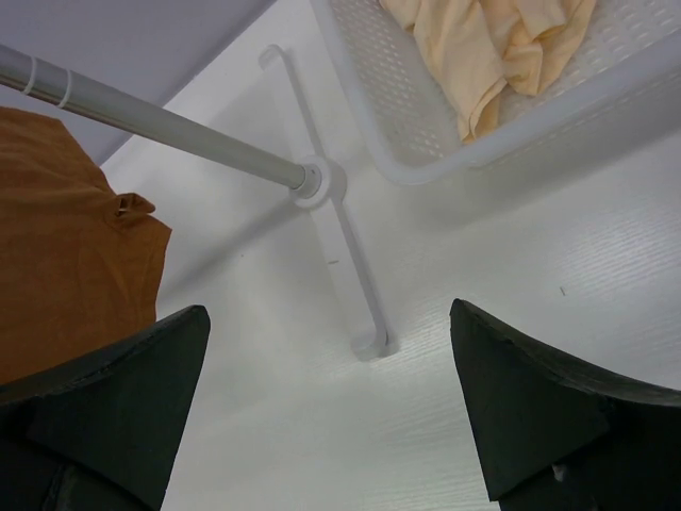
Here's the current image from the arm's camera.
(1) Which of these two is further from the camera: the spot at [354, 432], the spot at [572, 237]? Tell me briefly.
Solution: Probably the spot at [354, 432].
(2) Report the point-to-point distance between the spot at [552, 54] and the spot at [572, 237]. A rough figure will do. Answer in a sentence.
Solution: The distance is about 0.14 m.
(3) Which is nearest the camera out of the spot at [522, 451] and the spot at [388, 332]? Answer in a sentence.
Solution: The spot at [522, 451] is closer to the camera.
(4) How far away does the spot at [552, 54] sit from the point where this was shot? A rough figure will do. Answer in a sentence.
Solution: I'd estimate 0.32 m.
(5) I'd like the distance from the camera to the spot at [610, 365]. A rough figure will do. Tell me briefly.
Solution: Estimated at 0.30 m.
